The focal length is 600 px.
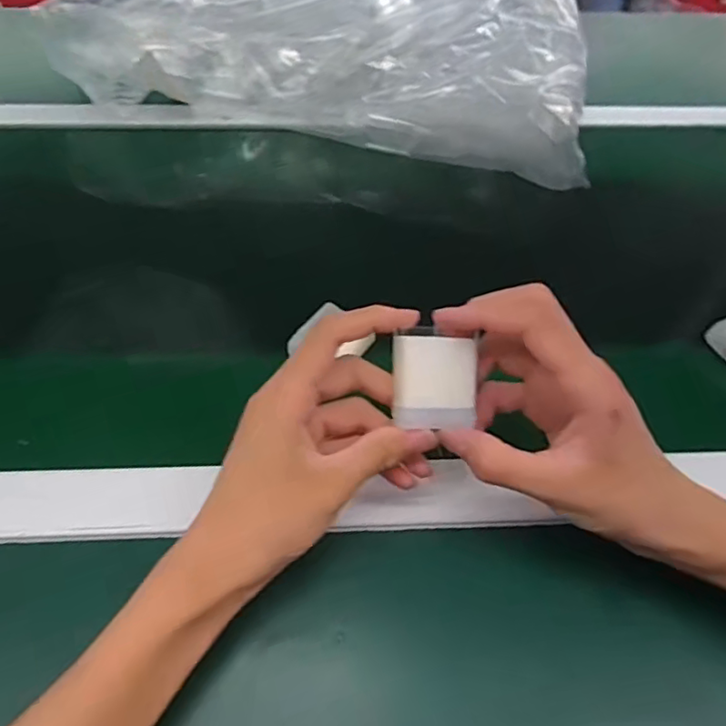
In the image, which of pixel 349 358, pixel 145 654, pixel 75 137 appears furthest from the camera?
pixel 75 137

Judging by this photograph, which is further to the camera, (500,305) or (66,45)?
(66,45)

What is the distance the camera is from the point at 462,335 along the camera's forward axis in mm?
304

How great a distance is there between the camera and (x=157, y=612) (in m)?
0.25

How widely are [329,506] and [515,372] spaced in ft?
0.41

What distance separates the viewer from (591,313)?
0.66 meters

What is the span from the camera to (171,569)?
25.6 centimetres

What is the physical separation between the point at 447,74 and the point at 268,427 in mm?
422

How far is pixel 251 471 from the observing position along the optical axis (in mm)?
275

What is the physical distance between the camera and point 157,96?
0.61 metres

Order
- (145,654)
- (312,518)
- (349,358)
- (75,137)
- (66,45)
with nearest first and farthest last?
(145,654) < (312,518) < (349,358) < (66,45) < (75,137)

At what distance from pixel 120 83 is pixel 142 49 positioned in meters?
0.04

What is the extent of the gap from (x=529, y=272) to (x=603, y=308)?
0.08m

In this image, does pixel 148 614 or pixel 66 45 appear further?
pixel 66 45

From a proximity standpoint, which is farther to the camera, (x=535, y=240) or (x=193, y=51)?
(x=535, y=240)

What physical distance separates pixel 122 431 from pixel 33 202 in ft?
3.80

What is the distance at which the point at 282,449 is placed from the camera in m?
0.28

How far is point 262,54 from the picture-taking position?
607 mm

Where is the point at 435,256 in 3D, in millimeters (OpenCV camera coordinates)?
(85, -128, 720)

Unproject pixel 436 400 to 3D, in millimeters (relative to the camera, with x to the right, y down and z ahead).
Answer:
(36, 18, 301)

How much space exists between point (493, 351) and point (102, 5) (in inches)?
20.27

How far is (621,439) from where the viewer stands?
286mm

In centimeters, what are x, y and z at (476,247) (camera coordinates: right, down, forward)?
(12.6, -13.1, 68.2)
